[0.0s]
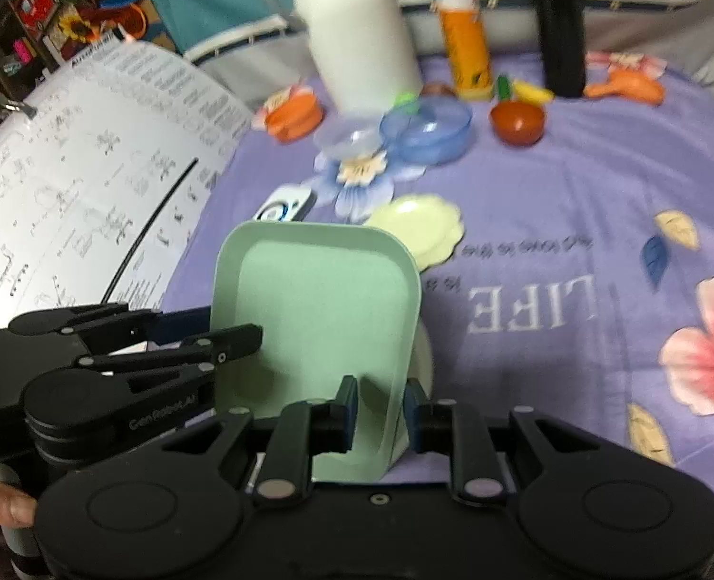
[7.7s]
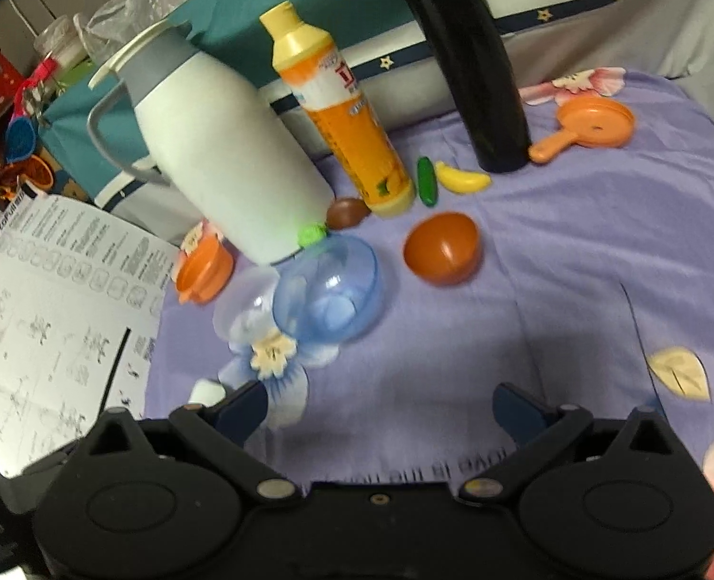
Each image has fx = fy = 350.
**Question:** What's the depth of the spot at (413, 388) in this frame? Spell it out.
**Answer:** Twenty-five centimetres

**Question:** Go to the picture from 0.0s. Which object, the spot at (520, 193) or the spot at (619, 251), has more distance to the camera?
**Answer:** The spot at (520, 193)

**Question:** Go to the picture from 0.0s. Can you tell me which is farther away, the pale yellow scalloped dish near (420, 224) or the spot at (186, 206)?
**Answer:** The spot at (186, 206)

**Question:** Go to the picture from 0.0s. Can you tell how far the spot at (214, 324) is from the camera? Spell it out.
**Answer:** Twenty centimetres

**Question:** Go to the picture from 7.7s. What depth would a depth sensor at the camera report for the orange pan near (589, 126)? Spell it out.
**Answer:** Twenty-nine centimetres

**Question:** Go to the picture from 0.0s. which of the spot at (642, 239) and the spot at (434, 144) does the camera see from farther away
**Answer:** The spot at (434, 144)

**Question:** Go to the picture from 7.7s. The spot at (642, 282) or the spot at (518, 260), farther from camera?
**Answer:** The spot at (518, 260)

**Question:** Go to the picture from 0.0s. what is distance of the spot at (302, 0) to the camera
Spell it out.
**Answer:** Thirty-four centimetres

